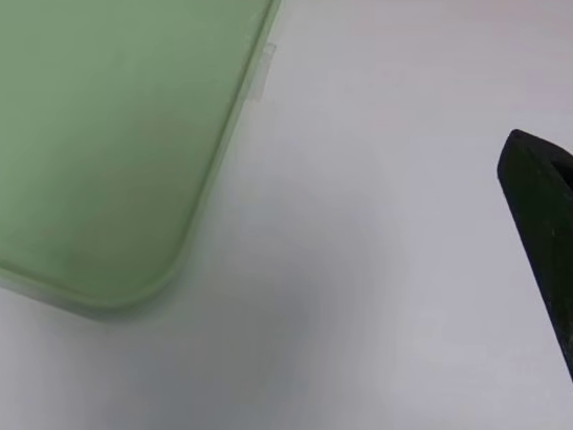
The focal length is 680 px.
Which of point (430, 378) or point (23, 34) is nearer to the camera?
point (430, 378)

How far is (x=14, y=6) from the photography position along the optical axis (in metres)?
0.312

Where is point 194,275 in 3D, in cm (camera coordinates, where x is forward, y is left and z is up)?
(27.4, 3.8, -2.4)

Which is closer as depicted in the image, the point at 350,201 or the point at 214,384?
the point at 214,384

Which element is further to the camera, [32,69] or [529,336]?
[32,69]

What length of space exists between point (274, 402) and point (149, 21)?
0.179m

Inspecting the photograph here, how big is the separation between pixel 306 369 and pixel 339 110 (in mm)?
111

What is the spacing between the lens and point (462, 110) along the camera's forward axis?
0.992 ft

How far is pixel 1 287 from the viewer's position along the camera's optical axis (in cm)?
26.9

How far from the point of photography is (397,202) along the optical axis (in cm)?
28.7

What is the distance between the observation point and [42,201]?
28.0cm

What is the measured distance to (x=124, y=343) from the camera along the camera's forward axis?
0.264 metres

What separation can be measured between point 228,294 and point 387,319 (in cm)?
6.1

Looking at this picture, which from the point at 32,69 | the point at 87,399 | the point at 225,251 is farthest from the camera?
the point at 32,69

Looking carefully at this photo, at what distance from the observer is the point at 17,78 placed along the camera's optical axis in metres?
0.300

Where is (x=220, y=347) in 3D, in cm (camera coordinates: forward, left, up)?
(26.5, 2.6, -5.1)

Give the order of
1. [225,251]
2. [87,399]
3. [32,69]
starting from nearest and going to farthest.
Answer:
[87,399] → [225,251] → [32,69]

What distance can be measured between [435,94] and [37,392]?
0.207 m

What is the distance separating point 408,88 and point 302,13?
0.061 meters

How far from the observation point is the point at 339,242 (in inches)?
11.05

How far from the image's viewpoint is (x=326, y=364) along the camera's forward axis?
0.264 m

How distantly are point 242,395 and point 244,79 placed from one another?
0.135 metres

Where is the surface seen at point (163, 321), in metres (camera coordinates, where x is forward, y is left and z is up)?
(0.267, 0.049, -0.042)
